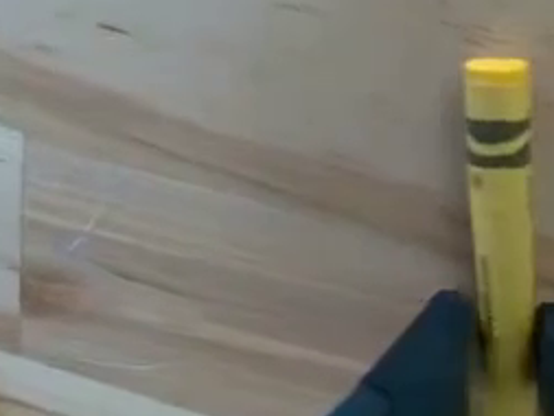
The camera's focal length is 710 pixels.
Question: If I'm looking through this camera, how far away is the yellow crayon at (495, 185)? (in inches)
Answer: I'd estimate 3.4 inches.

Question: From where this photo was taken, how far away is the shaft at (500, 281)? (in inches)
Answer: Somewhere near 3.6 inches.

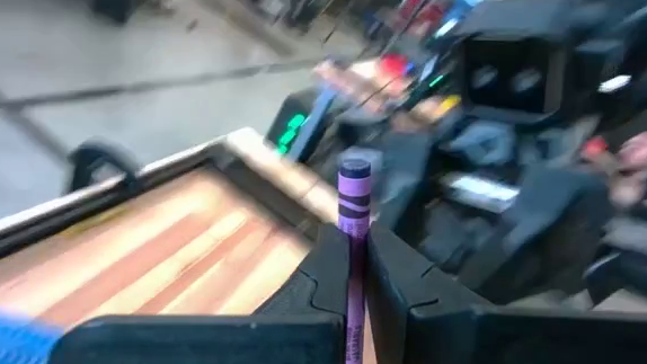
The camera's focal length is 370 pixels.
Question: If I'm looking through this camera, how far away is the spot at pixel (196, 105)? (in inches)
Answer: I'd estimate 103.1 inches.

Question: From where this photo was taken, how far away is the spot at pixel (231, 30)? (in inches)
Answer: Somewhere near 173.7 inches.

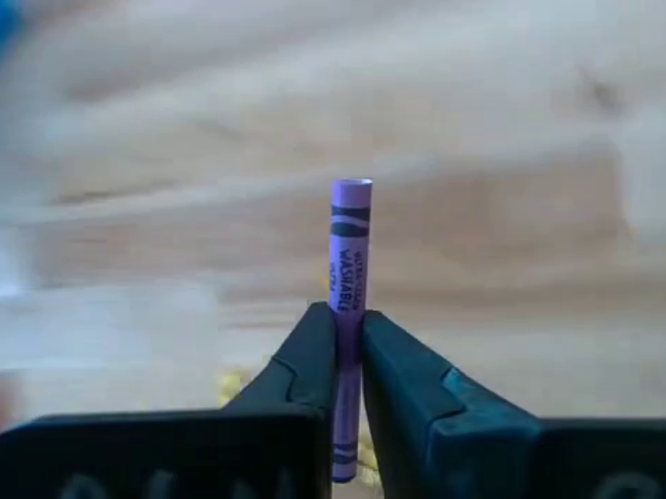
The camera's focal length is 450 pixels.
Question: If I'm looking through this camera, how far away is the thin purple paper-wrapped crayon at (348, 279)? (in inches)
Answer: I'd estimate 3.9 inches.

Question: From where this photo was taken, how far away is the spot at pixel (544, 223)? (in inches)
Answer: Somewhere near 6.8 inches.

